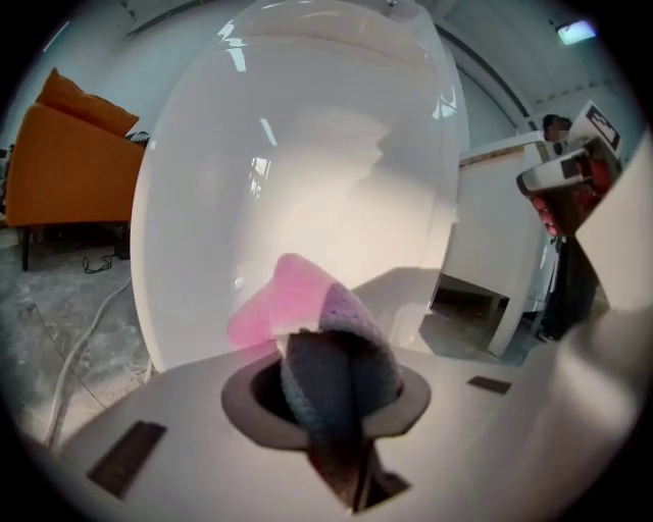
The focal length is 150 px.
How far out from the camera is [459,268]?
549mm

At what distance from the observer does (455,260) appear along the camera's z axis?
0.577m
